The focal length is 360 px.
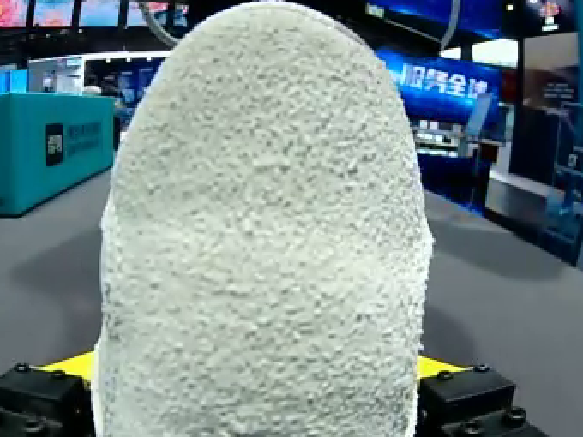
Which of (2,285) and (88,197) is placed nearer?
(2,285)

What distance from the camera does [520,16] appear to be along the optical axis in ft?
9.716

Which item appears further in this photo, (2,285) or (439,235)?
(439,235)

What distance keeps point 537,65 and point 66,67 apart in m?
5.911

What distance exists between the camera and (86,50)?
4.025m

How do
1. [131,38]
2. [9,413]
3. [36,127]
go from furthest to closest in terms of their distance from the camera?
1. [131,38]
2. [36,127]
3. [9,413]

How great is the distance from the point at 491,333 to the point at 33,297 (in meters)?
0.291

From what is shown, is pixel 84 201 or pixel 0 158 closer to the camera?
pixel 0 158

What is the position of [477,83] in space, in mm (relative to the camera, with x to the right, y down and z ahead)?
(1394, -999, 2314)

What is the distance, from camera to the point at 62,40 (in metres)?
3.842

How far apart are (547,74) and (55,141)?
4.338 m

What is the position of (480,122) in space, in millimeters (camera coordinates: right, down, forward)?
(1337, -669, 2242)

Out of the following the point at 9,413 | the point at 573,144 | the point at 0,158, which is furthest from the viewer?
the point at 573,144

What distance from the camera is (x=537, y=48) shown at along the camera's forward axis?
3.043 meters

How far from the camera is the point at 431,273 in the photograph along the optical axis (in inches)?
11.23

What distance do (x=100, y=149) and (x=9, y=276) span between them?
1.419 feet

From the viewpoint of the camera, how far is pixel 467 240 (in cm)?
37.6

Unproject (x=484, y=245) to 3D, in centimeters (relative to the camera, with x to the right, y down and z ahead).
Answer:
(21.5, 3.0, 36.3)

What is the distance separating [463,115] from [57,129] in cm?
262.8

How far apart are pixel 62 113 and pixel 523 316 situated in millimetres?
560

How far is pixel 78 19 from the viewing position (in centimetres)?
383.5

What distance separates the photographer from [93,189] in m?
0.472

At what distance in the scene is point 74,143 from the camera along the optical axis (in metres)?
0.463
